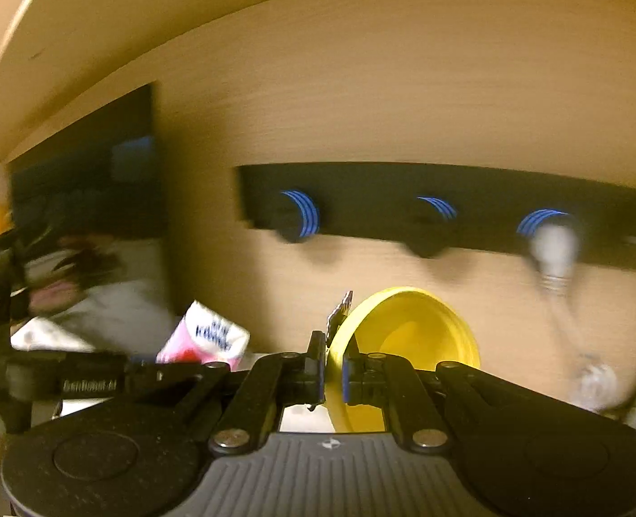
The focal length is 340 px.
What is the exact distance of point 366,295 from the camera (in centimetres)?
39.3

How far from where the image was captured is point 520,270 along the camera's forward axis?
11.87 inches

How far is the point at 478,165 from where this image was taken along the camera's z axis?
282mm

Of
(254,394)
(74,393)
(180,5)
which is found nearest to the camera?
(254,394)

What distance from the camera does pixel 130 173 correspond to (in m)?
0.334

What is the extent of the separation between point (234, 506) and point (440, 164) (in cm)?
31.6

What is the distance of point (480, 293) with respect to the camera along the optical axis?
329 mm

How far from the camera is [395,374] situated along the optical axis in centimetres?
8.3

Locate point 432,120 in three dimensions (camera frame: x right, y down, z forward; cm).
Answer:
(10.8, -13.1, 28.7)

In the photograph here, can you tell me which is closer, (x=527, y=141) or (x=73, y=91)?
(x=527, y=141)

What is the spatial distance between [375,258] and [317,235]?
0.073m

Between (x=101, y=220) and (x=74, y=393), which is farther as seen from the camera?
(x=101, y=220)

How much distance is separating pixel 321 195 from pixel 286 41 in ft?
0.605

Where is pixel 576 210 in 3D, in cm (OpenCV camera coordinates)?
(23.8, -4.5, 24.0)

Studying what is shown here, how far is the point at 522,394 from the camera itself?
65mm

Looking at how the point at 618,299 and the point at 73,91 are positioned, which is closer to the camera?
the point at 618,299

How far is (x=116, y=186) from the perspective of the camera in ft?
1.125

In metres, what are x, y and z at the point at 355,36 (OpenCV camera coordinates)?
(0.036, -0.226, 0.287)

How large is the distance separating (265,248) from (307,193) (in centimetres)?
10.6

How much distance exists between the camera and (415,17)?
0.254 m

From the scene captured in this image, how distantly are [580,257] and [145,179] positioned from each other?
0.471 metres

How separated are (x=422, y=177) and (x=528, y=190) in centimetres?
10.3

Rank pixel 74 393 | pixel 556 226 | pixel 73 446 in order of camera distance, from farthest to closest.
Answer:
pixel 556 226 → pixel 74 393 → pixel 73 446
